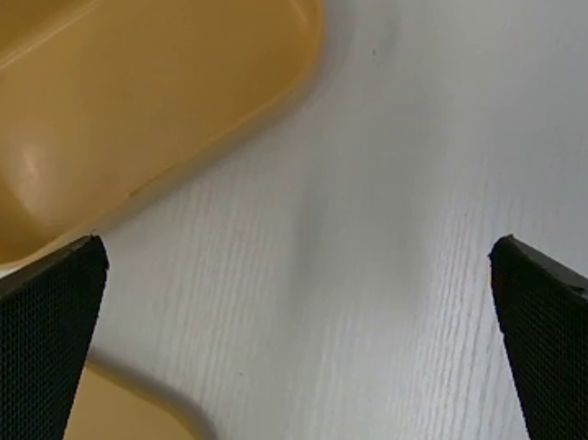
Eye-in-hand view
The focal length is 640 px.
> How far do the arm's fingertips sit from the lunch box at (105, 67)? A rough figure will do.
18 centimeters
